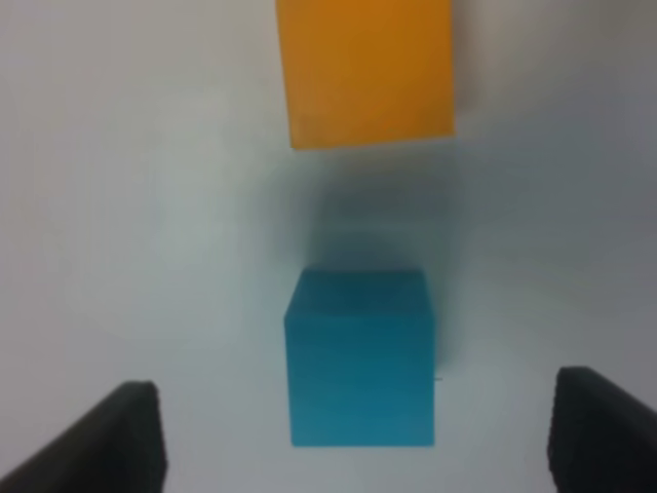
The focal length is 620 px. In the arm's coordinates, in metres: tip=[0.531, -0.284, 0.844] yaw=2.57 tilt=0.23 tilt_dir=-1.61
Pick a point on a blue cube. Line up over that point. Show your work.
Blue cube: pixel (359, 355)
Where the gripper would land: (355, 320)
Gap right in the picture ≈ 0.002 m
Gap up in the picture ≈ -0.010 m
Picture right, in the arm's axes = (cos(yaw), sin(yaw)) = (cos(2.57), sin(2.57)) = (-0.841, 0.541)
Picture up, in the arm's axes = (-sin(yaw), cos(yaw)) = (-0.541, -0.841)
Move = gap right * picture right + gap up * picture up = 0.002 * (-0.841, 0.541) + (-0.010) * (-0.541, -0.841) = (0.004, 0.009) m
Target = tip + move = (0.531, -0.284) + (0.004, 0.009) = (0.535, -0.275) m
Length of the move = sqrt(0.004^2 + 0.009^2) = 0.010 m
Lined up already (within 0.02 m)? 0.010 < 0.02, so yes
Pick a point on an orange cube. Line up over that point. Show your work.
Orange cube: pixel (363, 68)
Where the gripper would land: (355, 320)
Gap right in the picture ≈ 0.001 m
Gap up in the picture ≈ 0.066 m
Picture right, in the arm's axes = (cos(yaw), sin(yaw)) = (cos(2.57), sin(2.57)) = (-0.841, 0.541)
Picture up, in the arm's axes = (-sin(yaw), cos(yaw)) = (-0.541, -0.841)
Move = gap right * picture right + gap up * picture up = 0.001 * (-0.841, 0.541) + 0.066 * (-0.541, -0.841) = (-0.037, -0.055) m
Target = tip + move = (0.531, -0.284) + (-0.037, -0.055) = (0.494, -0.339) m
Length of the move = sqrt((-0.037)^2 + (-0.055)^2) = 0.066 m
Lined up already (within 0.02 m)? 0.066 >= 0.02, so no
